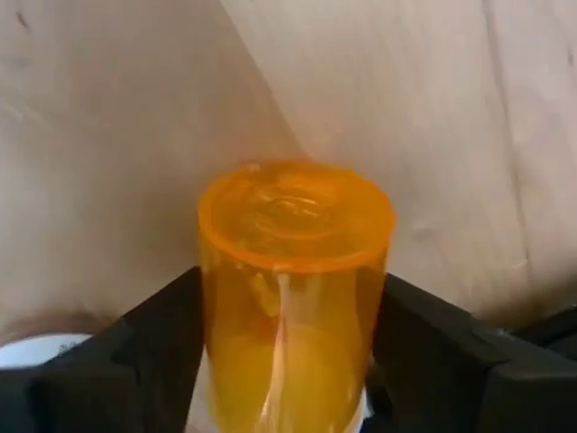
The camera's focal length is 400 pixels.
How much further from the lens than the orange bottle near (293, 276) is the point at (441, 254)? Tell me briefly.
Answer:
By about 5.3 cm.
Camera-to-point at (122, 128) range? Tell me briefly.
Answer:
Estimated at 8.2 cm.
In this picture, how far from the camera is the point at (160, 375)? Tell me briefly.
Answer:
The depth is 6.3 cm.
